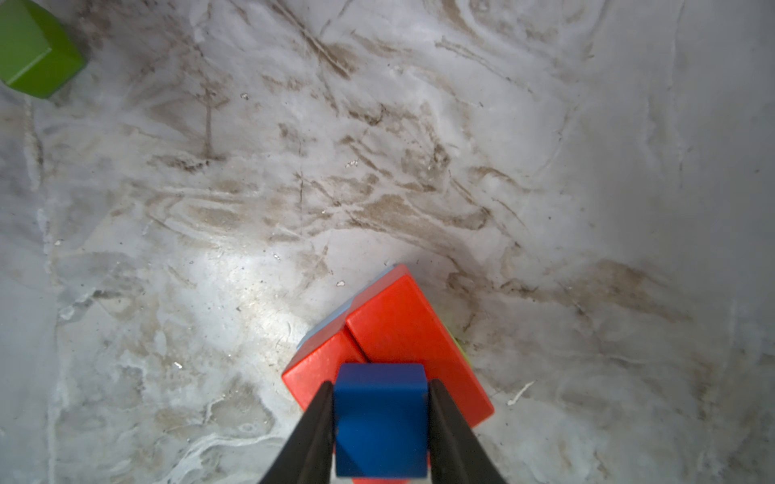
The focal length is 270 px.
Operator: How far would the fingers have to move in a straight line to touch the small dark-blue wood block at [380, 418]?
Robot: I'd put it at 1.0 cm.
